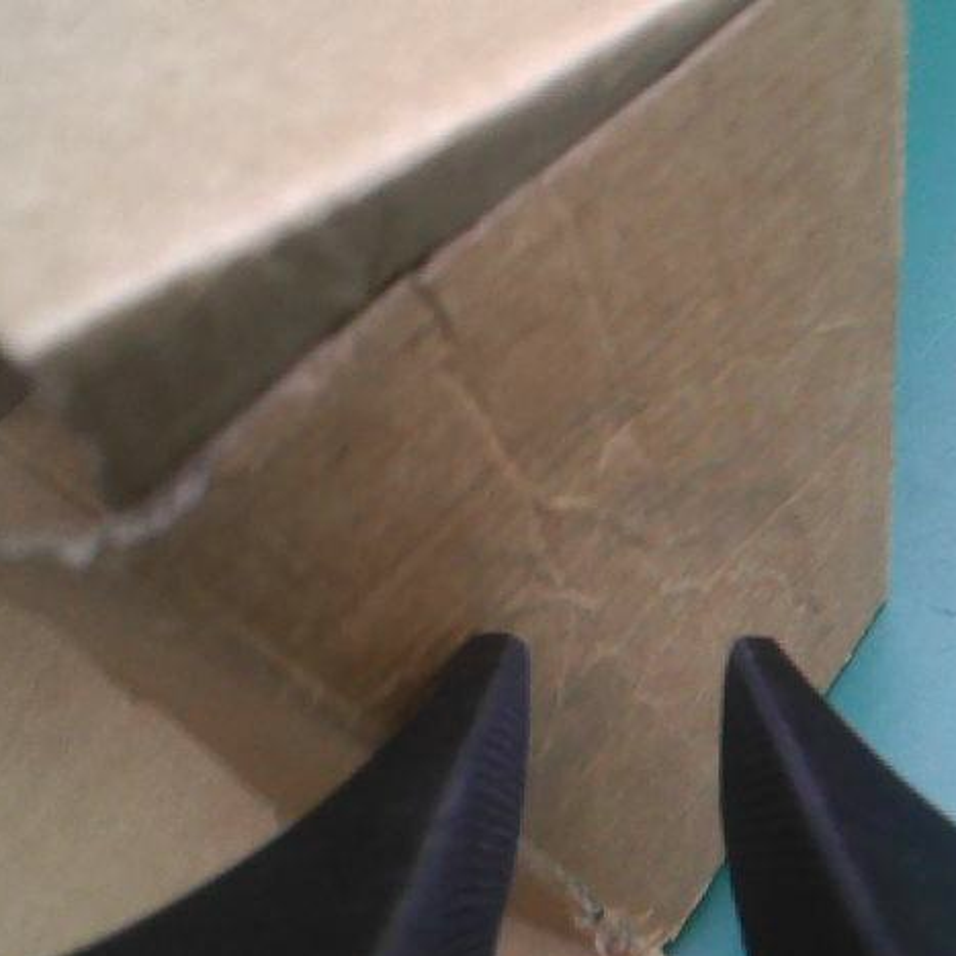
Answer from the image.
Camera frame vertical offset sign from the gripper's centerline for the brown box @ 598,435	up
